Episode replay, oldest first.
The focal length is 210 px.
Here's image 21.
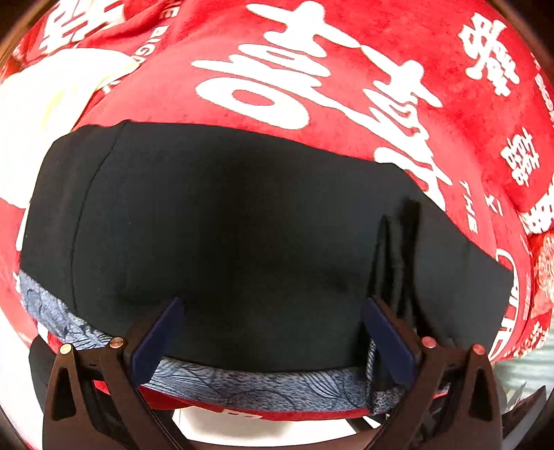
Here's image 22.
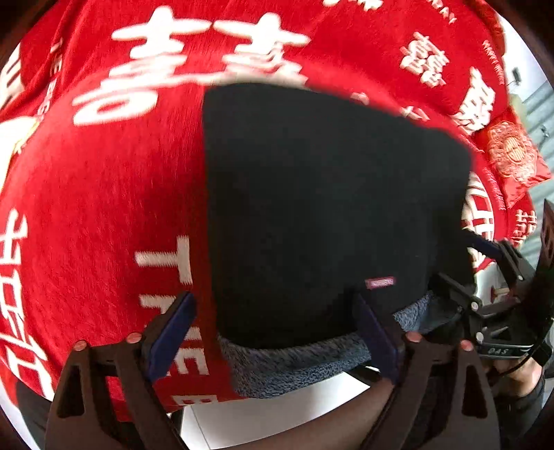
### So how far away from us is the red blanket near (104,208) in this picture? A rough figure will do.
5 inches.

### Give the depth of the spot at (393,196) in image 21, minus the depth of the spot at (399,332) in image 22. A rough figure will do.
3 inches.

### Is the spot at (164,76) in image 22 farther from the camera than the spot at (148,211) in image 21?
Yep.

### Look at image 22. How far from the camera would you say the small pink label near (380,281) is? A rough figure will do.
5 inches.

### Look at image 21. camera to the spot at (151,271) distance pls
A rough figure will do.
5 inches.

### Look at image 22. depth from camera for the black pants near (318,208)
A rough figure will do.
5 inches.

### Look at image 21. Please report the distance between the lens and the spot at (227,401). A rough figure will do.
4 inches.

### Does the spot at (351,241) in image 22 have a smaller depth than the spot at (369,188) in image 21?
Yep.

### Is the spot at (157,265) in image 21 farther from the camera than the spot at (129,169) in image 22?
Nope.

